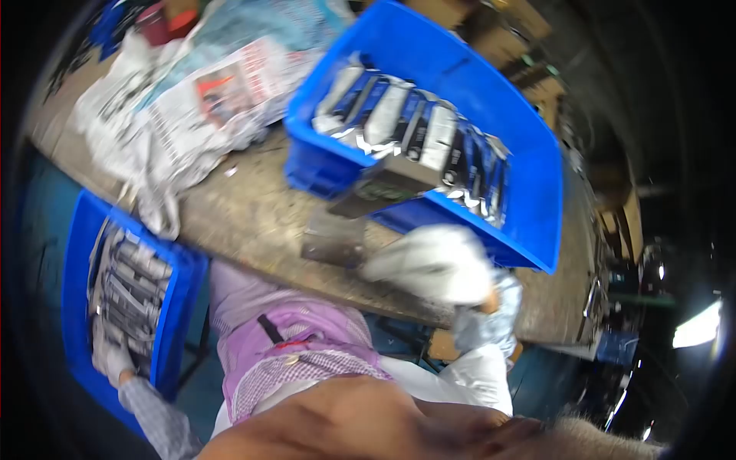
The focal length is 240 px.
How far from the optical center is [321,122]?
32.5cm

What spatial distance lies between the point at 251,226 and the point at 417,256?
0.965 feet

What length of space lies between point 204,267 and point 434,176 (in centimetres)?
54.3

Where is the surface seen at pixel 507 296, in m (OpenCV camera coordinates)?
(0.181, 0.077, 0.270)

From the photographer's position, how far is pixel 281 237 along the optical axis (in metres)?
0.381

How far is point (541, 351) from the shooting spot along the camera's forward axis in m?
2.257

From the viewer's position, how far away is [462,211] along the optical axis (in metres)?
0.271

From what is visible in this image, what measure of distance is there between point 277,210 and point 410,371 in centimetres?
32.7

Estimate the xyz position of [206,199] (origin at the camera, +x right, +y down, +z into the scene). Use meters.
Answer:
(-0.281, -0.066, 0.329)

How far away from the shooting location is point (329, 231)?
0.370 metres

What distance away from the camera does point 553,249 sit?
38.0 centimetres

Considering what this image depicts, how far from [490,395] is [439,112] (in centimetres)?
51.9

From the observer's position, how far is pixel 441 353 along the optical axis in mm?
807

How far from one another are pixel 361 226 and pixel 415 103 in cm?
27.3

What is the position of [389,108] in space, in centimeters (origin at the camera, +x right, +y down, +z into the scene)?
(3.4, -24.5, 39.9)

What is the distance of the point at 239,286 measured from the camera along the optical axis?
1.621 feet

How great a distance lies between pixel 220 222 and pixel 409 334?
1191 mm

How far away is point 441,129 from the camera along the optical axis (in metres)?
0.444
